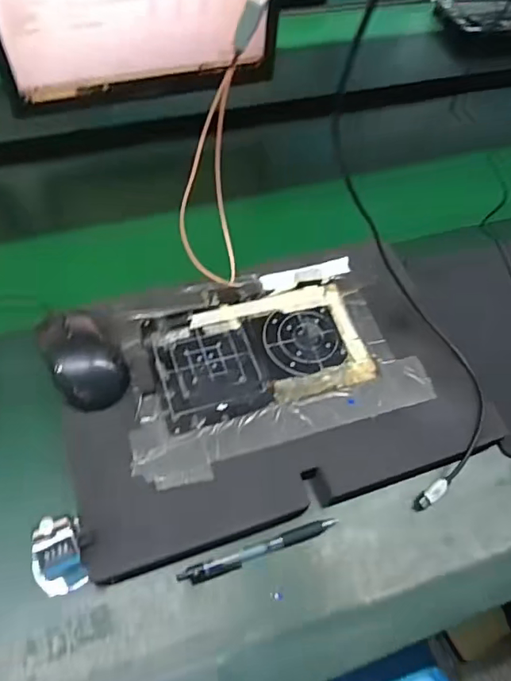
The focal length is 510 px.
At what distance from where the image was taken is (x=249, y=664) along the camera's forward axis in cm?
38.3

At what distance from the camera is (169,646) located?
1.271 ft

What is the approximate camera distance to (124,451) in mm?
437

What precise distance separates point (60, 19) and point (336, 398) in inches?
21.48

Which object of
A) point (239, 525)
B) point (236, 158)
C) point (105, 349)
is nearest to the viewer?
point (239, 525)

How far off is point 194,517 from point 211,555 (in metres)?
0.033

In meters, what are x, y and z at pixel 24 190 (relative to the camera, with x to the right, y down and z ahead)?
(-0.334, -0.216, 0.729)

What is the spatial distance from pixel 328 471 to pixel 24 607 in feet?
0.883

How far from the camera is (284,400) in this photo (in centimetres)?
47.7

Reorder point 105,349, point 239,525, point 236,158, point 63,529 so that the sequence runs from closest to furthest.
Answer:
point 63,529 < point 239,525 < point 105,349 < point 236,158

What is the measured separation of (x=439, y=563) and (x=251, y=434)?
196 millimetres

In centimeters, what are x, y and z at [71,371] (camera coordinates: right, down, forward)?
(-16.5, 2.7, 45.3)

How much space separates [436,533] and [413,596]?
0.056 m

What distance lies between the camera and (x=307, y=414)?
468 mm

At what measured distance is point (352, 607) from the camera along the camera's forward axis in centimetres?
41.4

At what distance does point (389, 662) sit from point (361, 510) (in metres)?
0.240

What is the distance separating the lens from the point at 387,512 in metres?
0.452

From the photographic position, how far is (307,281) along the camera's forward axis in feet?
1.779

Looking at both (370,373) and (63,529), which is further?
(370,373)

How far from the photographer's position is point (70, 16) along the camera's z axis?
60.0 centimetres

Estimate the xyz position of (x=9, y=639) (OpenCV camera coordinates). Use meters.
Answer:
(-0.186, 0.226, 0.383)

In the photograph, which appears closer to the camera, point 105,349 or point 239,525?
point 239,525

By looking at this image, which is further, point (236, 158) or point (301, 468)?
point (236, 158)
